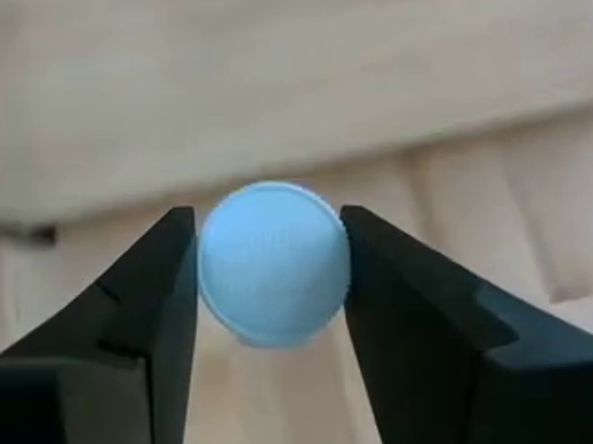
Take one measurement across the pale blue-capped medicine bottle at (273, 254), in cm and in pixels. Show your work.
True span ≈ 2.7 cm
Endpoints: (273, 181), (273, 348)
Apparent span = 348 − 181 = 167 px
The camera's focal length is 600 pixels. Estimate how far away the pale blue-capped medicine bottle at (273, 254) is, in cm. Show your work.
Distance from the camera = focal length × true span / apparent span = 600 × 2.7 / 167 = 9.7 cm
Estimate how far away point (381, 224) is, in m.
0.097
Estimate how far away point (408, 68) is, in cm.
22.3
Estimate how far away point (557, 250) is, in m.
0.242
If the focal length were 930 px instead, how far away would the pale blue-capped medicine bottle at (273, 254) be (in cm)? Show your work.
Distance from the camera = focal length × true span / apparent span = 930 × 2.7 / 167 = 15.0 cm
